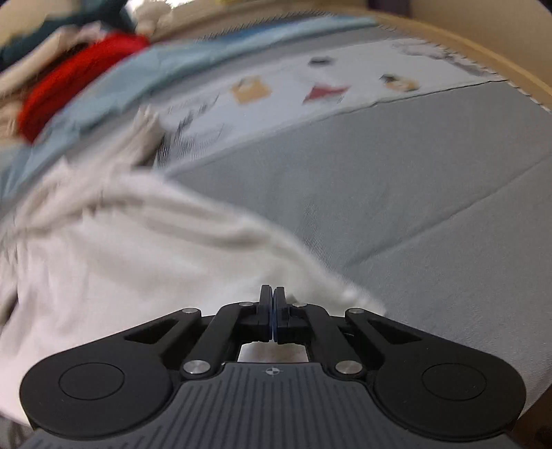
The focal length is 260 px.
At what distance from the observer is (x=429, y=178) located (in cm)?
21.8

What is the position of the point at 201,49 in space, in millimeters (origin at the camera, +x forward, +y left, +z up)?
(624, 221, 555)

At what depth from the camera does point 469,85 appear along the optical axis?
0.321 metres

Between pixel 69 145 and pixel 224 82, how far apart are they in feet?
1.881

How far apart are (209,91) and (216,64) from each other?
227 millimetres

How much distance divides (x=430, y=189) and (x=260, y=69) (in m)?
0.466

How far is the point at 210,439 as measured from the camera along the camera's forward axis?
1.36 inches

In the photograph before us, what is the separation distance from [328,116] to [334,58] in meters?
0.276

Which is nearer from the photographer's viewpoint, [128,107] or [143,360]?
[143,360]

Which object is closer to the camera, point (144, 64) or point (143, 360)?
point (143, 360)

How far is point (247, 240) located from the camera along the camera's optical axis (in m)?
0.182

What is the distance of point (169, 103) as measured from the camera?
502mm

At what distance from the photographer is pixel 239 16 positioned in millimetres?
950

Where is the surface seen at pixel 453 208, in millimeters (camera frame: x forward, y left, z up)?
(191, -164, 21)

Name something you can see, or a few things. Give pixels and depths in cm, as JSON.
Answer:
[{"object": "printed sheet", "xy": [286, 90], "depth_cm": 39.4}]

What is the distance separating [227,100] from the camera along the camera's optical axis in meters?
0.421

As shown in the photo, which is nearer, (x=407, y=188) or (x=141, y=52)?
(x=407, y=188)

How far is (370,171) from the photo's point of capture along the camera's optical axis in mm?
239
